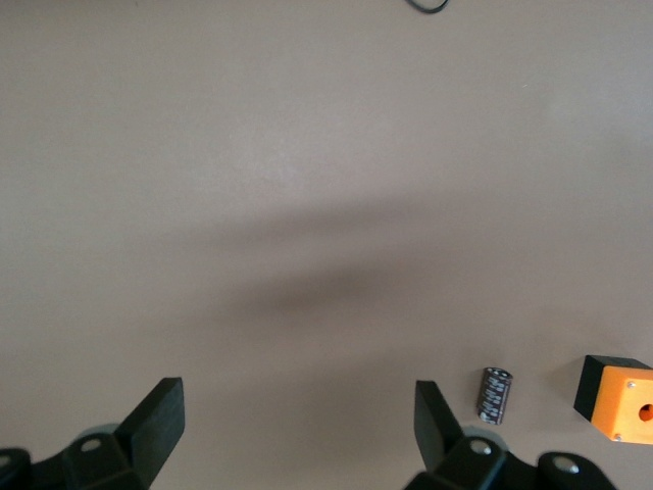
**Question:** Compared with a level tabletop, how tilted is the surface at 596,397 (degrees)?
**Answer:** 90

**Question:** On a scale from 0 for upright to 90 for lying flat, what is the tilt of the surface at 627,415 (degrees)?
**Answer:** 89

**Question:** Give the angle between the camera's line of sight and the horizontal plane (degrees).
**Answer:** 81

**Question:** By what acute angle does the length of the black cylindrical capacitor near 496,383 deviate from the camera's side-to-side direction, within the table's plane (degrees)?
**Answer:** 81

